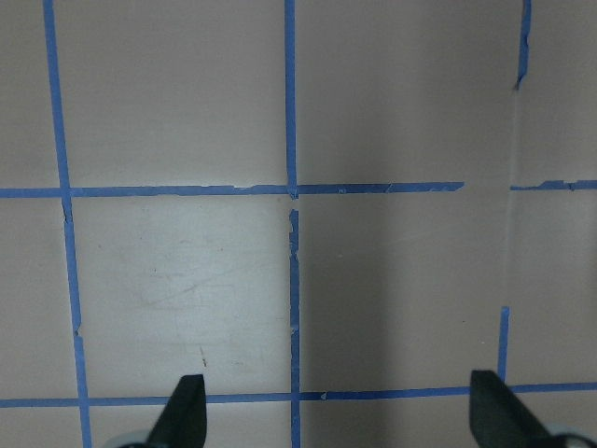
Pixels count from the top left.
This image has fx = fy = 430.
Q: What's the z-distance of pixel <247, 358> from the camera?
1: 23 centimetres
2: 49 centimetres
A: 2
Q: What's the distance from my viewpoint to pixel <290, 131>?
1: 32 centimetres
2: 46 centimetres
3: 22 centimetres
A: 2
Q: Calculate the distance from pixel <122, 135> to pixel <282, 413>.
1: 19 centimetres
2: 36 centimetres
A: 2
Q: How far is pixel <282, 413> from where the picture was taken?
1: 81 centimetres
2: 50 centimetres
3: 20 centimetres
4: 32 centimetres
A: 2
Q: What's the distance from my viewpoint to pixel <142, 93>?
1: 92 centimetres
2: 21 centimetres
3: 44 centimetres
4: 191 centimetres
A: 3
Q: Find the depth of pixel <122, 135>.
1: 45 centimetres
2: 87 centimetres
A: 1
